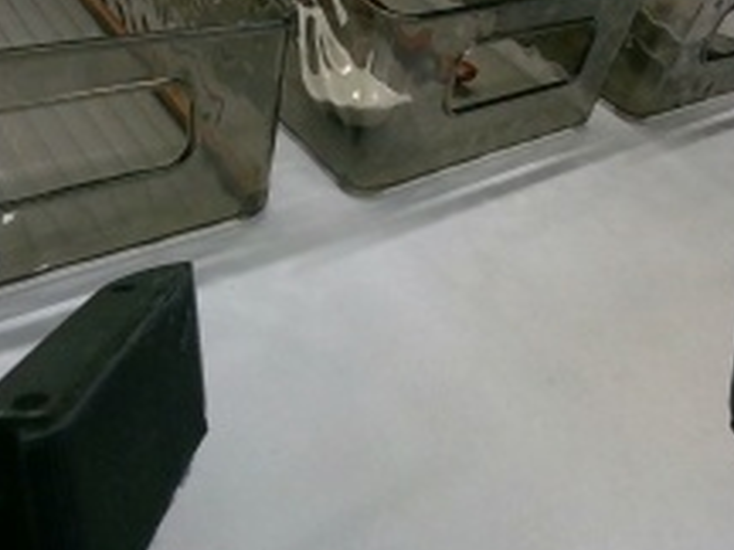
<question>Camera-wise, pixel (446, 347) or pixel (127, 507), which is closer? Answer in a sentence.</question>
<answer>Looking at pixel (446, 347) and pixel (127, 507), what sits nearer the lens is pixel (127, 507).</answer>
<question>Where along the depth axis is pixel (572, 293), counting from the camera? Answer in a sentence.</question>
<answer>Pixel (572, 293) lies at roughly 10.6 inches from the camera.</answer>
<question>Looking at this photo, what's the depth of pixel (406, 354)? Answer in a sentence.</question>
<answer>Pixel (406, 354) sits 9.3 inches from the camera.</answer>
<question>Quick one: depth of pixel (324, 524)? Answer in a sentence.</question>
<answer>Along the camera's viewing axis, pixel (324, 524) is 7.5 inches out.</answer>
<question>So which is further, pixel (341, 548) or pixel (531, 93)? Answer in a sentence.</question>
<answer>Of pixel (341, 548) and pixel (531, 93), the one sitting further away is pixel (531, 93).</answer>
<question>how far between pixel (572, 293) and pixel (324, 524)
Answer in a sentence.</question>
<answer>A string stretched from pixel (572, 293) to pixel (324, 524) would measure 5.1 inches.</answer>
